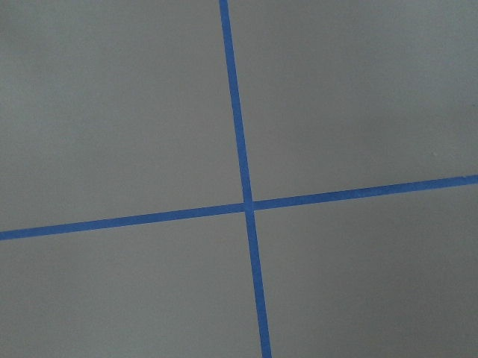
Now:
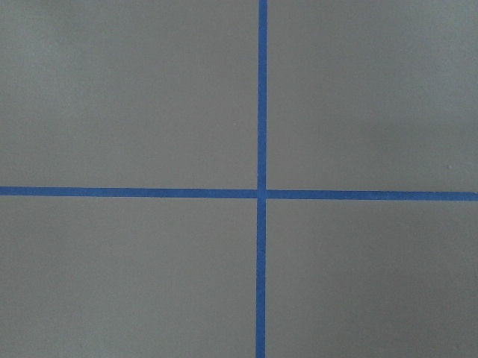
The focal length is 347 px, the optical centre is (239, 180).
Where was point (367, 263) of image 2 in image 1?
[363, 262]
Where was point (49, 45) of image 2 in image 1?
[24, 88]
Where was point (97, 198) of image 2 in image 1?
[88, 231]
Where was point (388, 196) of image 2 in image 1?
[375, 192]
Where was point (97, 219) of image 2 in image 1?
[91, 253]
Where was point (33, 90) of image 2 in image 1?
[14, 135]
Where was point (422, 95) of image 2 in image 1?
[396, 86]
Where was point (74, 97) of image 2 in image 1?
[54, 136]
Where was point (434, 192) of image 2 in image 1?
[421, 181]
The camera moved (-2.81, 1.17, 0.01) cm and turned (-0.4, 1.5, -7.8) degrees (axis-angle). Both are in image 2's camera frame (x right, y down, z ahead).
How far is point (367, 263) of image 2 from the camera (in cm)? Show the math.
Match in image 1: (363, 262)
Lens distortion: small
Without the rotation = (363, 262) rotated by (0.4, -1.5, 7.8) degrees = (341, 274)
Disparity in x = 341 - 367 = -26 px
Pixels from centre = 341 - 239 = 102 px
Depth = (focal length * move right - pixels from centre * move ahead) / disparity = (347 * (-2.81) - 102 * 0.01) / (-26) = (-975.07 - 1.02) / (-26) = -976.09 / (-26) = 37.5 cm
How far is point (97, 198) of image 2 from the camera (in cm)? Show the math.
Match in image 1: (88, 231)
Lens distortion: small
Without the rotation = (88, 231) rotated by (0.4, -1.5, 7.8) degrees = (72, 207)
Disparity in x = 72 - 97 = -25 px
Pixels from centre = 72 - 239 = -167 px
Depth = (focal length * move right - pixels from centre * move ahead) / disparity = (347 * (-2.81) - (-167) * 0.01) / (-25) = (-975.07 - (-1.67)) / (-25) = -973.4 / (-25) = 38.9 cm
